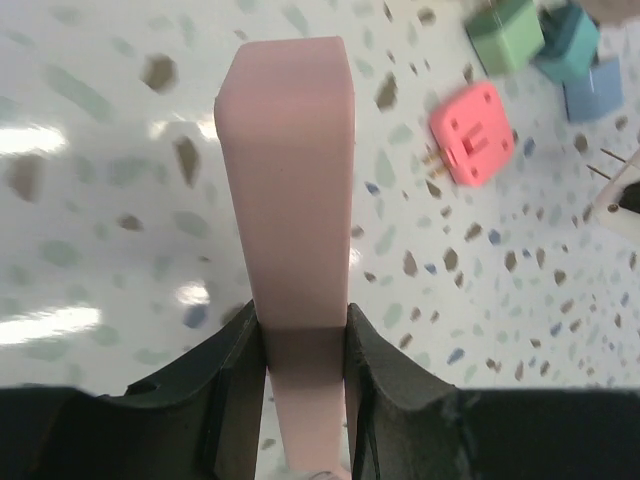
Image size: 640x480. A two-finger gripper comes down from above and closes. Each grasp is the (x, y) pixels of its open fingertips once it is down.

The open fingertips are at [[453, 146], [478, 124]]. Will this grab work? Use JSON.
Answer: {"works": false, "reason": "too_narrow"}

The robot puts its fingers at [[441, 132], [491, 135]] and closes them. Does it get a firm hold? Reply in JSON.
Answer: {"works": false, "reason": "too_narrow"}

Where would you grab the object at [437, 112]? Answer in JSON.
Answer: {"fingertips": [[452, 197], [461, 71]]}

